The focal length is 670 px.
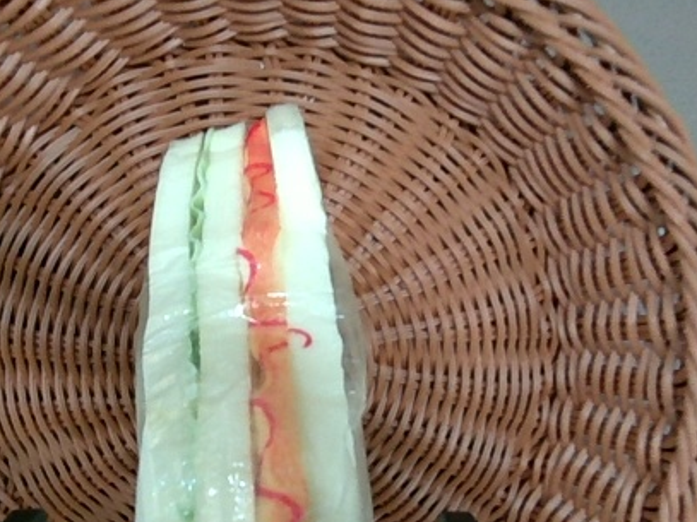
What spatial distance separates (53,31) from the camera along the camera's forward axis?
0.20 meters

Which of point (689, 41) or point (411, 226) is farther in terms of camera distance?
point (689, 41)

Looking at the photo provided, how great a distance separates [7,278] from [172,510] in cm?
14.1

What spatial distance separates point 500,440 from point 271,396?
0.427 feet

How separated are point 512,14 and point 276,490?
0.477 feet

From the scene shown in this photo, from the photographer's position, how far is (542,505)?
24.2 centimetres

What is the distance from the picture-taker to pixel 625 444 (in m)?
0.22

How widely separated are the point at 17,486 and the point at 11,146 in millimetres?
127

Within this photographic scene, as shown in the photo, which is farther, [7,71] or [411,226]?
[411,226]

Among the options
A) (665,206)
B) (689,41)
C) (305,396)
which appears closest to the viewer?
(305,396)

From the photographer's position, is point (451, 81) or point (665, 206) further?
point (451, 81)

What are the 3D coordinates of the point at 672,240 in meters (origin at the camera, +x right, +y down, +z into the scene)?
(0.094, -0.006, 0.202)

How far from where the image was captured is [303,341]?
0.16 m

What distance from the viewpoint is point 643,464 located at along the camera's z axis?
21.6 cm

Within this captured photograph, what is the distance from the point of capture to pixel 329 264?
0.17 m

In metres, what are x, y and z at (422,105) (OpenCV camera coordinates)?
(0.025, -0.054, 0.239)

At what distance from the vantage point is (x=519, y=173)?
0.24 metres

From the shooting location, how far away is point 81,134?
230 millimetres

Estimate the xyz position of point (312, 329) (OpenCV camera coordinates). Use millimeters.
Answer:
(-9, 17, 158)

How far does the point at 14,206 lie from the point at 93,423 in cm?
8.4

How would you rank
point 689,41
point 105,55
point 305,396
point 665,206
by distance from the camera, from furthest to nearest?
1. point 689,41
2. point 105,55
3. point 665,206
4. point 305,396

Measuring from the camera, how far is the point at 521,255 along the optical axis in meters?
0.24

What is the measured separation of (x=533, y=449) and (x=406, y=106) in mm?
134
